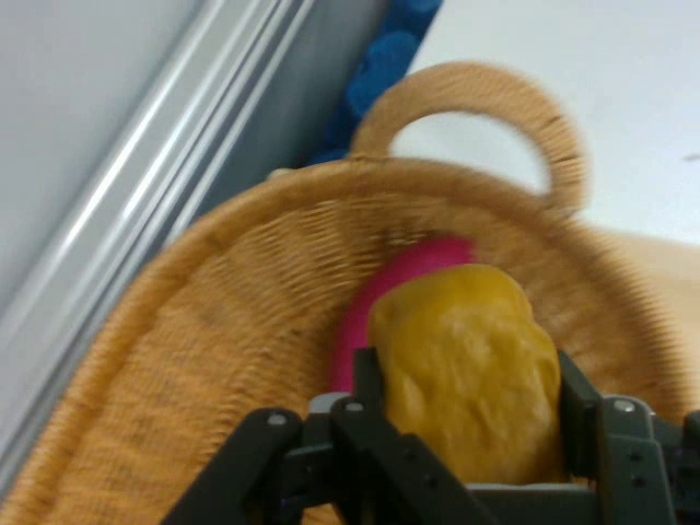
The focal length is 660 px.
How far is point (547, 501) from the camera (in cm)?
11.0
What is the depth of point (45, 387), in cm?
44.4
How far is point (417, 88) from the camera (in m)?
0.293
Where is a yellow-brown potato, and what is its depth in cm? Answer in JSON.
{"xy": [470, 365], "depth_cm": 15.5}
